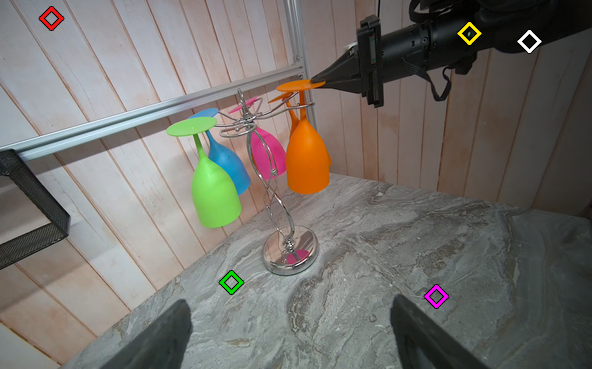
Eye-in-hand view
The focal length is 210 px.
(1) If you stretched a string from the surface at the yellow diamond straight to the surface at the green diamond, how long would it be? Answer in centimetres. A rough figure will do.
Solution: Roughly 57 cm
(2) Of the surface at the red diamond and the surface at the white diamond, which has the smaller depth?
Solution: The surface at the white diamond
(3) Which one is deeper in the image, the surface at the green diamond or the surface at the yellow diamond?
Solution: The surface at the green diamond
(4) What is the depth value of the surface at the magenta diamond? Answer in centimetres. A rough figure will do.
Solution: Roughly 36 cm
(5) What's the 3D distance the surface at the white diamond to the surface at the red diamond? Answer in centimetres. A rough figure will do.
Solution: Roughly 70 cm
